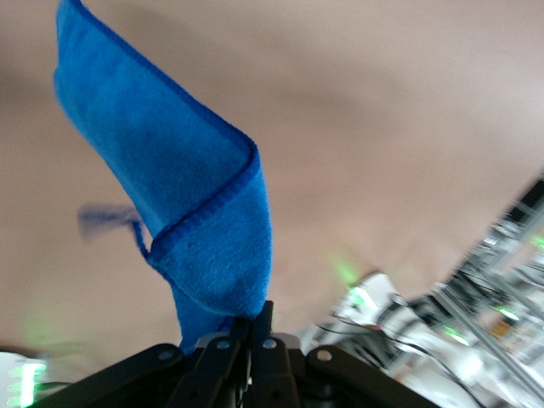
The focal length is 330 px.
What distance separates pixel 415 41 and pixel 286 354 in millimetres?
626

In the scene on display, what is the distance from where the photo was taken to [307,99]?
544 millimetres

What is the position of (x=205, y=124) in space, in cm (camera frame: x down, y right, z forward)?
(-3.8, -3.2, 15.2)

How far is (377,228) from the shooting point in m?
0.94

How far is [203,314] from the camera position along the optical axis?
6.06 inches

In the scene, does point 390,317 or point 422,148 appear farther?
point 390,317

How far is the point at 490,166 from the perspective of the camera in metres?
1.04

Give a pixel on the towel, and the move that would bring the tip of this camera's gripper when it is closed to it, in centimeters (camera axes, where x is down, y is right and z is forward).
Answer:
(184, 191), offset (-6.9, -3.0, -1.8)

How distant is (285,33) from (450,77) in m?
0.42

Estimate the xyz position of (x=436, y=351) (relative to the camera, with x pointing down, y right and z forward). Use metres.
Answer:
(0.404, 0.455, 0.919)

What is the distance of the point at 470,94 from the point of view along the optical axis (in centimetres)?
75.3

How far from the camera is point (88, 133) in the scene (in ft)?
0.60

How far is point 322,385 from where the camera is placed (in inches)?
4.14

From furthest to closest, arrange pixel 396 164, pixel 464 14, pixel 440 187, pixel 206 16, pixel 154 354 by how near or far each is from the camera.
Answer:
1. pixel 440 187
2. pixel 396 164
3. pixel 464 14
4. pixel 206 16
5. pixel 154 354

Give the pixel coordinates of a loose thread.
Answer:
(136, 234)

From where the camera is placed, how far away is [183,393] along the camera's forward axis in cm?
8.7

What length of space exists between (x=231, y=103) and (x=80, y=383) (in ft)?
1.44

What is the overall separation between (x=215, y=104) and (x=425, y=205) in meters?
0.76

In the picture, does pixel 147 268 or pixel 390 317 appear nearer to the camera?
pixel 147 268
